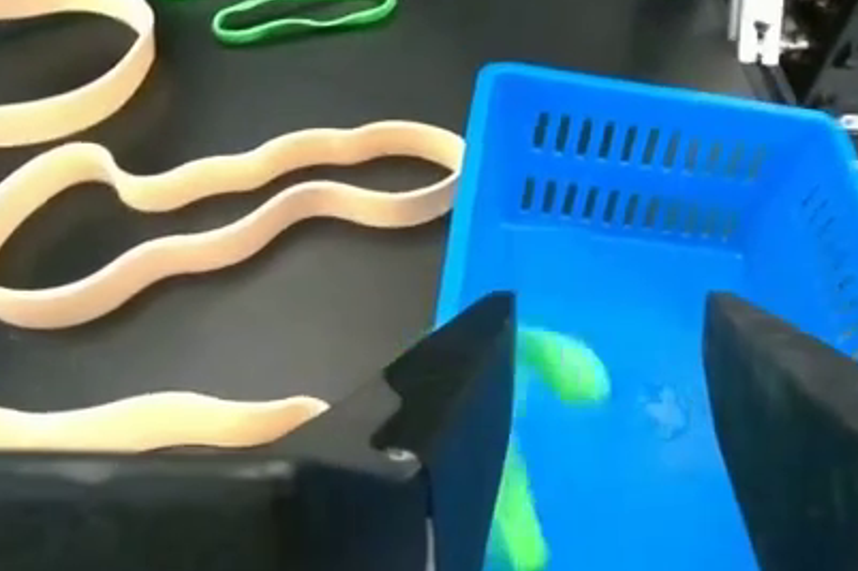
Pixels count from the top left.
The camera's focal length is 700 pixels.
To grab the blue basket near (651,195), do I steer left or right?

right

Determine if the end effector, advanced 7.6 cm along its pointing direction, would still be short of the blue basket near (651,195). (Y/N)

Y

